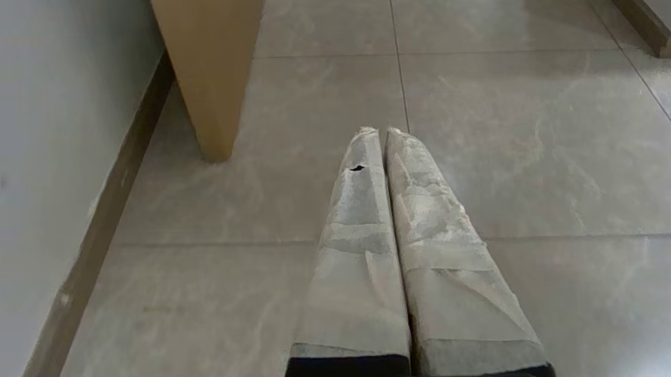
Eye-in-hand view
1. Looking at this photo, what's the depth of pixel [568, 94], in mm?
That's 1181 mm.
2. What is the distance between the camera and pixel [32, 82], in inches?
Looks like 28.5 in.
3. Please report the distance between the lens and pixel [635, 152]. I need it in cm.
Roughly 104.7 cm.
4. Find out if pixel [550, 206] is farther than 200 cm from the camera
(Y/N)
N
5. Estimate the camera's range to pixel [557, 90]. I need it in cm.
The camera is 119.5 cm from pixel [557, 90].
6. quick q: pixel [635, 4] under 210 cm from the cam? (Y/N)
Y
